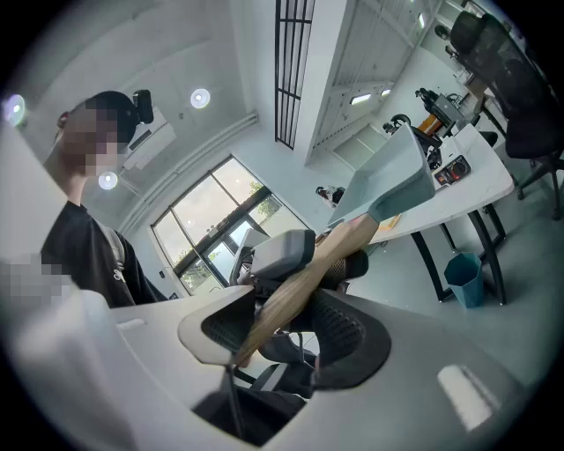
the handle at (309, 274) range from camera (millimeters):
94
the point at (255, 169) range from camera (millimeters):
3491
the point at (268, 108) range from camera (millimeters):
2898
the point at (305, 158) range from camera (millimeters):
3267
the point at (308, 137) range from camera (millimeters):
2632
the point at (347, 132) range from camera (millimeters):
3804
